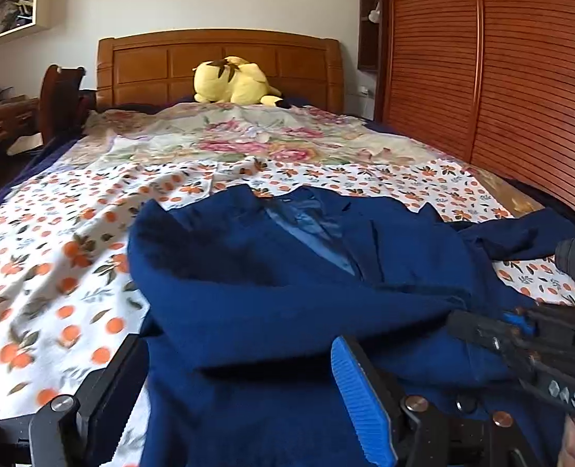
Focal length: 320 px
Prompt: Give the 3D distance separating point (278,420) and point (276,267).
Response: 0.203 metres.

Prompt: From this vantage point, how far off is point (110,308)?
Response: 0.277 metres.

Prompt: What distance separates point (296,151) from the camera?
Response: 0.939 metres.

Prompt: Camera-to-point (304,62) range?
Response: 1.740 metres.

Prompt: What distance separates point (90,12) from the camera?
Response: 1.275 metres.

